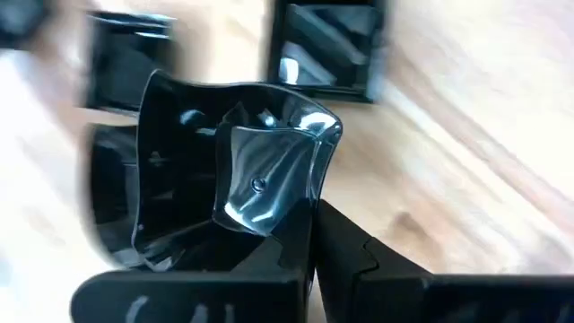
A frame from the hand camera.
So which is further, the point at (398, 257) or the point at (539, 258)?
=> The point at (539, 258)
What is the Euclidean distance between the point at (348, 278) and the point at (516, 194)?
=> 0.128 metres
what is distance between the point at (367, 169) and the point at (50, 52)
=> 0.245 metres
What distance separates the point at (516, 194) from the camera?
=> 0.144 metres
How far apart, point to point, are the point at (539, 258) and the point at (398, 257)?
=> 0.127 metres
Out of the point at (367, 169) and the point at (348, 278), which is closer in?
=> The point at (348, 278)
